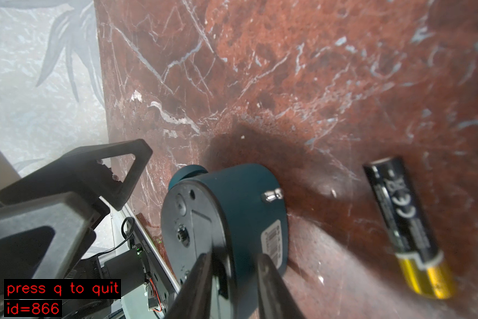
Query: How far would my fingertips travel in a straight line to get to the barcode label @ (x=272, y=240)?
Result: 0.025 metres
